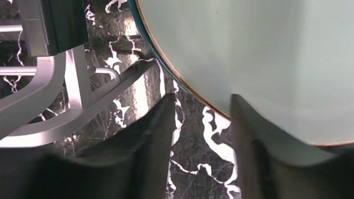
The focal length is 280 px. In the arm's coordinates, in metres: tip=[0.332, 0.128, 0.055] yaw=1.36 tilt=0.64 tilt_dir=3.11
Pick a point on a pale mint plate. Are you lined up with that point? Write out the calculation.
Pale mint plate: at (317, 18)
Where the gripper would land if lowered straight down: (207, 87)
Gap right in the picture ≈ 0.064 m
Gap up in the picture ≈ 0.040 m
Picture right, in the arm's axes = (cos(yaw), sin(yaw)) = (cos(1.36), sin(1.36)) = (0.209, 0.978)
Picture up, in the arm's axes = (-sin(yaw), cos(yaw)) = (-0.978, 0.209)
Move = gap right · picture right + gap up · picture up = 0.064 · (0.209, 0.978) + 0.040 · (-0.978, 0.209) = (-0.026, 0.071) m
New position = tip + move = (0.332, 0.128) + (-0.026, 0.071) = (0.306, 0.199) m
Length of the move = √((-0.026)² + 0.071²) = 0.076 m
Lined up (within 0.02 m)? 0.076 ≥ 0.02, so no
